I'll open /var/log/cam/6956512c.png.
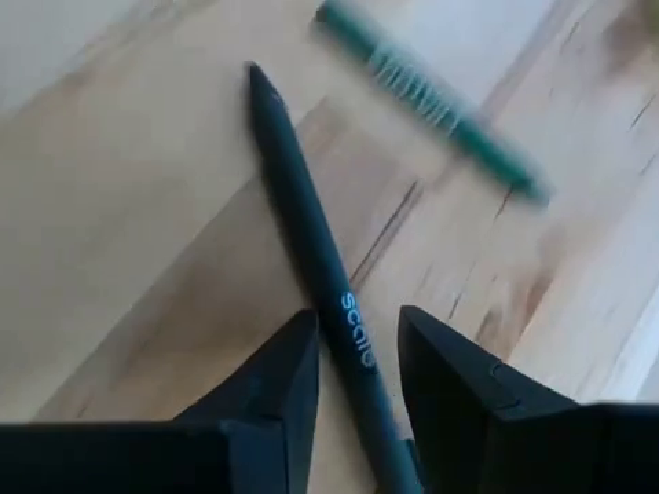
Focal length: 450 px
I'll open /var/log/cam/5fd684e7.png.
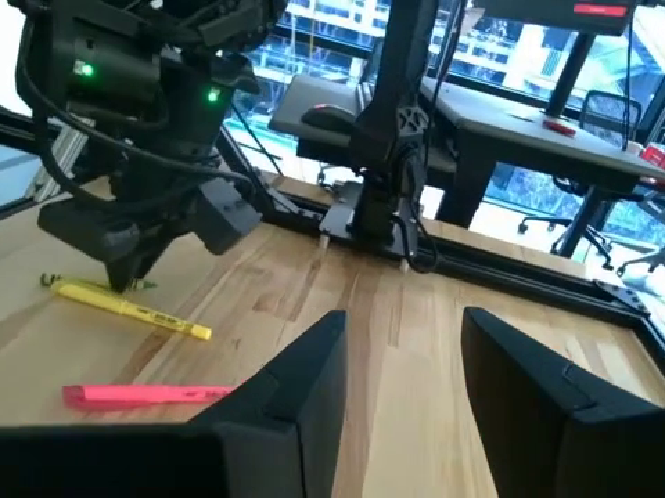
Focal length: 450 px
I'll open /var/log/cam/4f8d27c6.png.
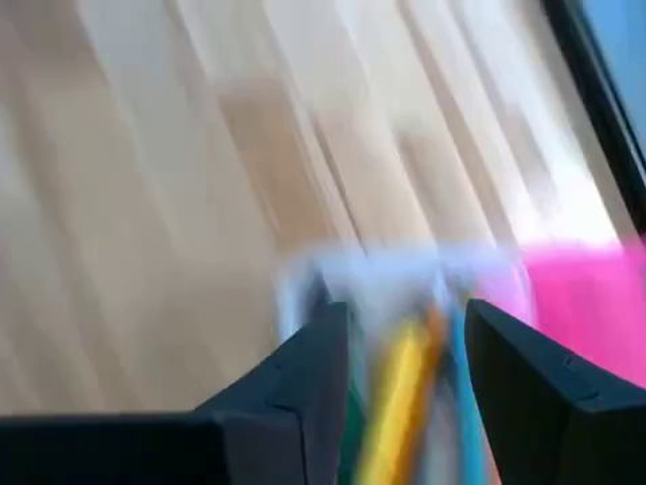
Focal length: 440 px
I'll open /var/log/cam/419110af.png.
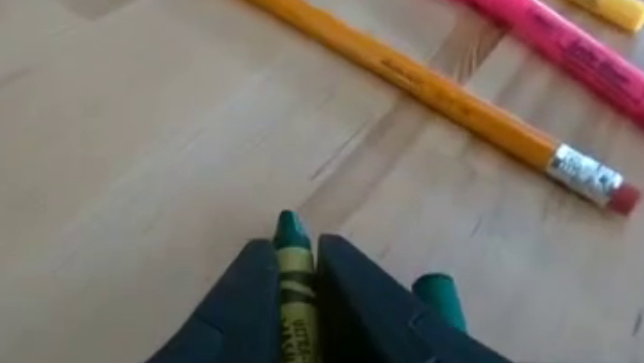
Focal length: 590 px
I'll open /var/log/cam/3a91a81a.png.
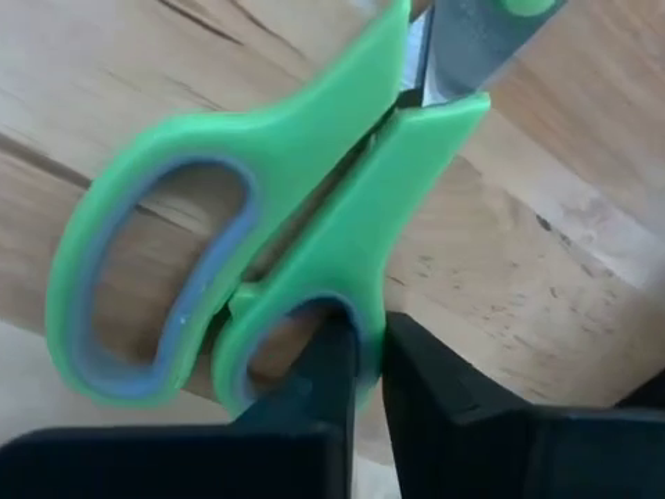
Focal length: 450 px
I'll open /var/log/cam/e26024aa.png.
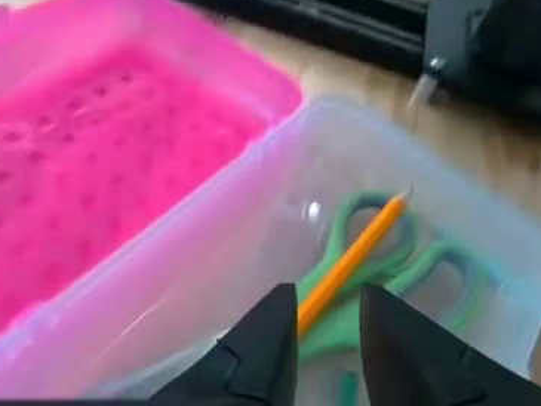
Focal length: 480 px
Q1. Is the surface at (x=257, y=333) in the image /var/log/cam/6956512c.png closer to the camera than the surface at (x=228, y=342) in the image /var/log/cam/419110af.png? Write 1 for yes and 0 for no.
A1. 0

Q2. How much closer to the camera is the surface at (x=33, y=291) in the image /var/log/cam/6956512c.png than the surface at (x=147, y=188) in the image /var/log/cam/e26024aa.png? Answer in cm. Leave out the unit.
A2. 12.4

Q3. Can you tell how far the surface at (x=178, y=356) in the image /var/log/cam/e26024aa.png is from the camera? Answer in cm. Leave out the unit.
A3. 17.6

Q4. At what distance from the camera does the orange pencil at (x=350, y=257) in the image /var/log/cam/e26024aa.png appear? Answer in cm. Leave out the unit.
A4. 19.4

